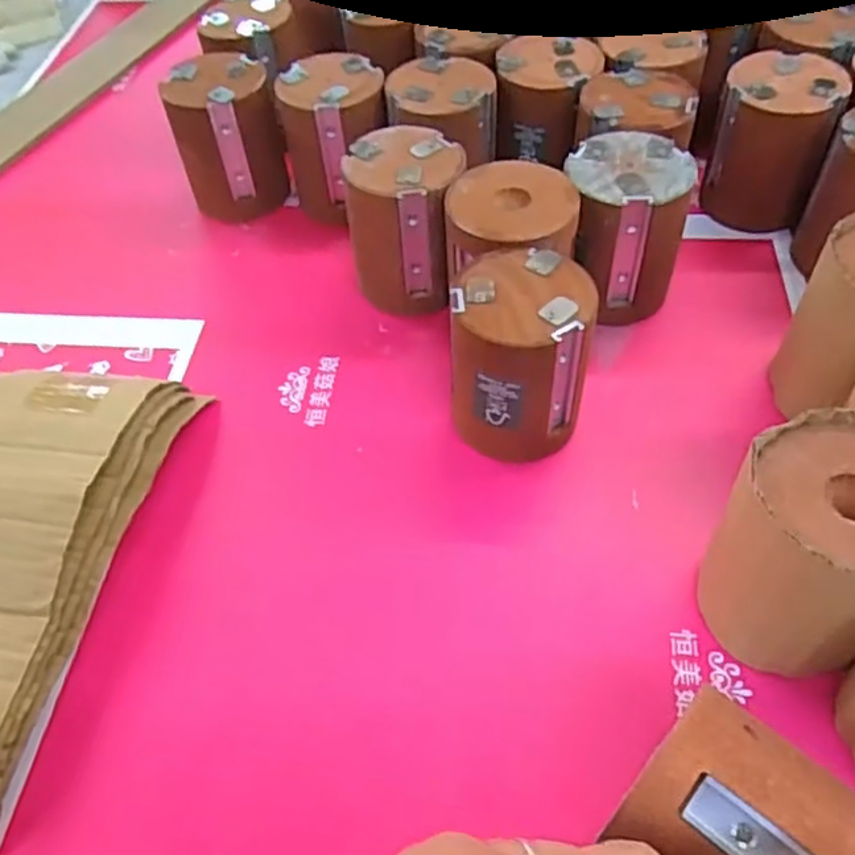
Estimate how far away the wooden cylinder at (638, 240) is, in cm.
50.1
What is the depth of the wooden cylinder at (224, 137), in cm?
59.2
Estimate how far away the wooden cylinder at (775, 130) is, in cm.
53.7
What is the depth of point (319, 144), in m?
0.542
